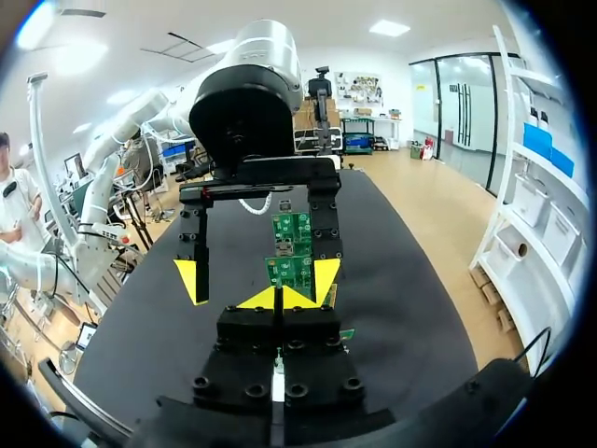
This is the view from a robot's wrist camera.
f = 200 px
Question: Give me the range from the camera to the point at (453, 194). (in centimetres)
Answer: 188.6 centimetres

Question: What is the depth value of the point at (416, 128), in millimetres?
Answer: 3579 millimetres

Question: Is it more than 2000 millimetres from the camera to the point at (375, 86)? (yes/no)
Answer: yes

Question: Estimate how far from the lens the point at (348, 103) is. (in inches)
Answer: 138.0 inches

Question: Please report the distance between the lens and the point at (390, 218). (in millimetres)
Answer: 447 millimetres

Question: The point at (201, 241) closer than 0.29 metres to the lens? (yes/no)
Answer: yes

